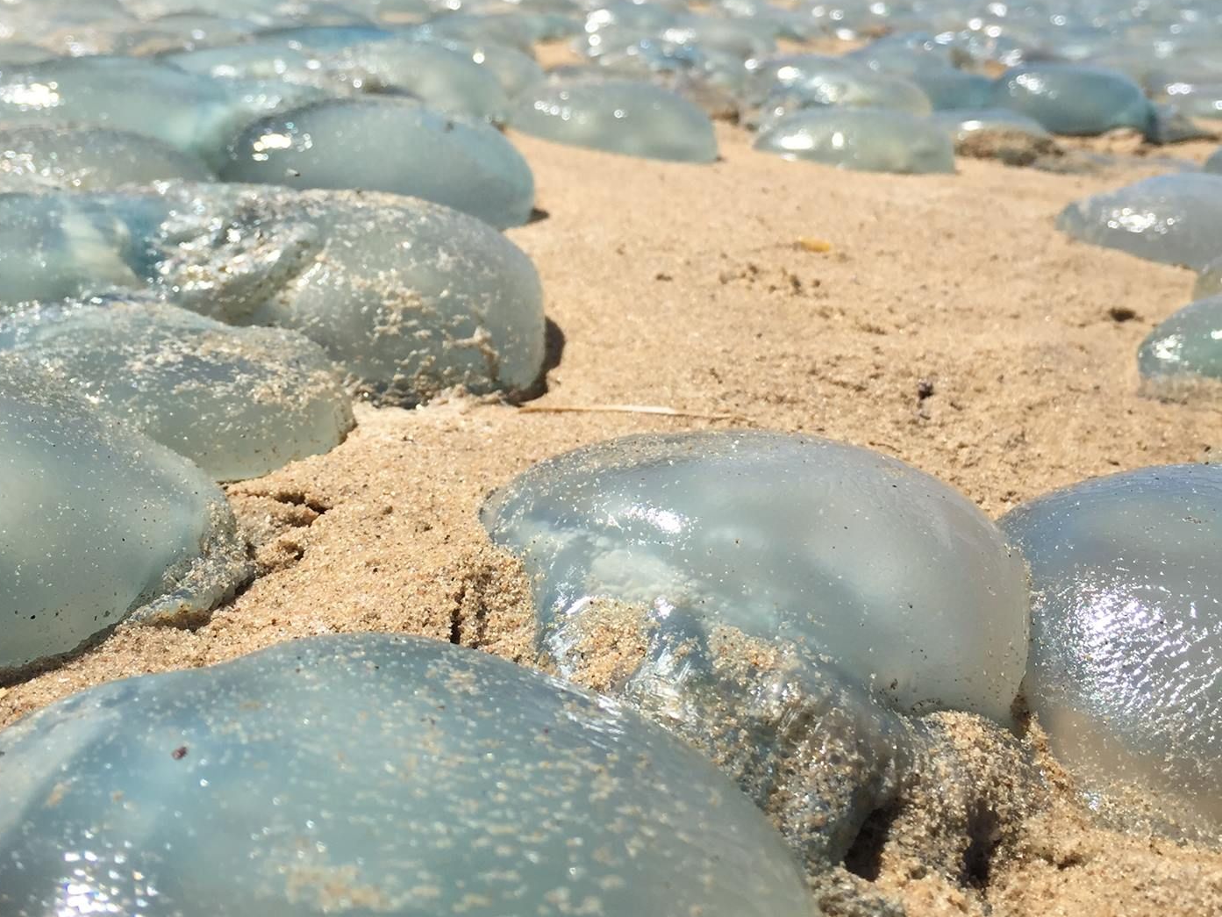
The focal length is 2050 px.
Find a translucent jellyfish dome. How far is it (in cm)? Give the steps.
Pixel: (781, 554)
Edge pixels: (505, 489), (1023, 619)
Size in the image = sqrt((1023 - 505)^2 + (619 - 489)^2) = 534 px
True size ≈ 14.0 cm
Distance from the camera = focal length * true size / size in the image = 2050 * 14.0 / 534 = 53.7 cm
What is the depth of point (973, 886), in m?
0.490
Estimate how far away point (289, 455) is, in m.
0.632
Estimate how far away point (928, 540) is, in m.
0.539
